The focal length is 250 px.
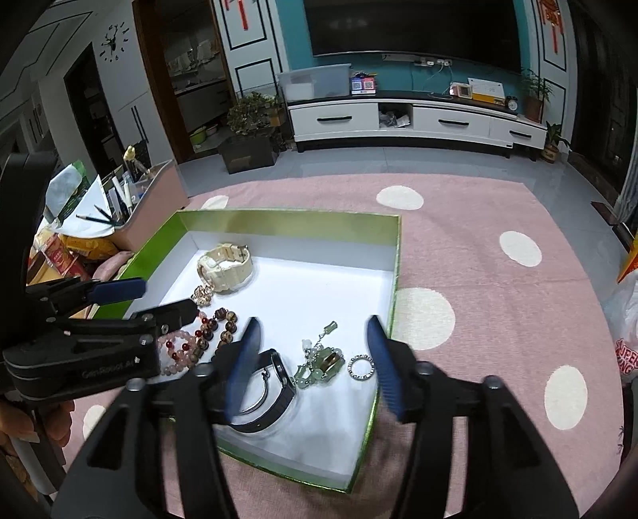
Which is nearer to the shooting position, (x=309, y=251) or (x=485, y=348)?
(x=485, y=348)

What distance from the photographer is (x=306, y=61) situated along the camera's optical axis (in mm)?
1419

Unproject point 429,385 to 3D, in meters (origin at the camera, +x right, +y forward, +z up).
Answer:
(0.038, 0.067, -0.042)

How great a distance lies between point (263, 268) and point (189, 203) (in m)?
0.301

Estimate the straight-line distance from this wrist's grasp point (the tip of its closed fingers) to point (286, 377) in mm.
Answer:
62

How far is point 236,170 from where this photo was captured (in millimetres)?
1651

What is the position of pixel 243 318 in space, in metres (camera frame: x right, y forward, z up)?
(-0.074, 0.240, -0.060)

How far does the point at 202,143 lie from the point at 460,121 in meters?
2.862

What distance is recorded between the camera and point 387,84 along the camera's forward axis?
1.469 meters

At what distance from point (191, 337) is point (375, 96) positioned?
167.4 cm

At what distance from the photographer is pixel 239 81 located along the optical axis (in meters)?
1.557

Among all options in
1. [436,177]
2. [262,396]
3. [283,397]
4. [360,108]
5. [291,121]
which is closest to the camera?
[283,397]

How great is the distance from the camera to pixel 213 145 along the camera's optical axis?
8.113ft

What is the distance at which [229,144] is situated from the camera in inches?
59.70

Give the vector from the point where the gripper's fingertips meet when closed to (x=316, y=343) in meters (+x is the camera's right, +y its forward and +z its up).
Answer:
(-0.001, 0.081, -0.038)

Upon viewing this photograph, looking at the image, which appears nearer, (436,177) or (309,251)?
(309,251)

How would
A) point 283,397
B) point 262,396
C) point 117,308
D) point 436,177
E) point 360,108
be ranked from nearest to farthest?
point 283,397, point 262,396, point 117,308, point 436,177, point 360,108

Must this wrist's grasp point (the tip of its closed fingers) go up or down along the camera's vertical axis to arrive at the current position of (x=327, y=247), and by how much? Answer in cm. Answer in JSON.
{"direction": "up", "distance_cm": 4.8}

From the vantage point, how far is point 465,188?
0.343m

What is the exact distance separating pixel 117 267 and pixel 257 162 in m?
1.448

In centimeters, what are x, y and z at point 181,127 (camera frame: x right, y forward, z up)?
(-147.9, 211.7, 145.2)

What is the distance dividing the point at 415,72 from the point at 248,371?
206.5 cm

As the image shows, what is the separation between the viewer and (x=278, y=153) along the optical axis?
1723 millimetres

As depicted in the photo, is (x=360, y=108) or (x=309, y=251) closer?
(x=309, y=251)

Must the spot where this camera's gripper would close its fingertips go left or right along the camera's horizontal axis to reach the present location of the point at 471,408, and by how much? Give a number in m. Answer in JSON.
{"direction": "right", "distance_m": 0.053}

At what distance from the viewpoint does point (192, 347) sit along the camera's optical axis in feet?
0.703

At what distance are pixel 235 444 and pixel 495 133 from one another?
6.741ft
